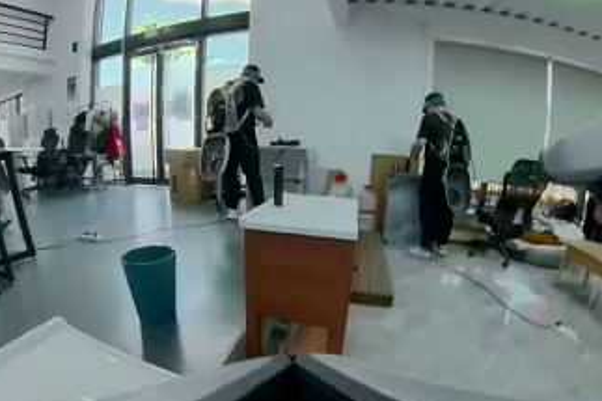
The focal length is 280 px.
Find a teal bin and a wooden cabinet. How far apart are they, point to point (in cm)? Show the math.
Teal bin: pixel (150, 280), depth ≈ 100.9 cm
Wooden cabinet: pixel (299, 269), depth ≈ 93.5 cm
Difference across the image ≈ 57.3 cm
Depth difference = 100.9 - 93.5 = 7.4 cm
Straight-line distance = sqrt(difference across the image^2 + depth difference^2) = sqrt(57.3^2 + 7.4^2) = 57.8 cm
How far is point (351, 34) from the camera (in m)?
3.026
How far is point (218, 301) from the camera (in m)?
1.298
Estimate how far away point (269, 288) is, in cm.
98.7
